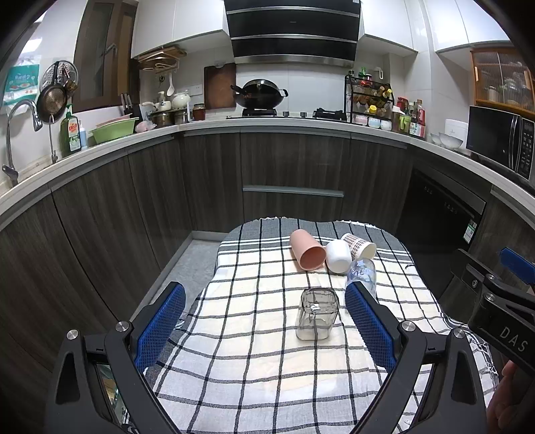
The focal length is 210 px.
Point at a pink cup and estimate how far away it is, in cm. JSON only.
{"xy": [309, 252], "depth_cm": 53.0}
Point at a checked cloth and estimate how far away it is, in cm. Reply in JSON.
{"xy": [234, 370], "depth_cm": 28.5}
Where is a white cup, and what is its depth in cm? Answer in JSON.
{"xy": [338, 253], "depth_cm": 48.1}
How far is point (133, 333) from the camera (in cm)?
6.2
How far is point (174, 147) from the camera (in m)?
1.060
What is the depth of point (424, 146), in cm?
75.5
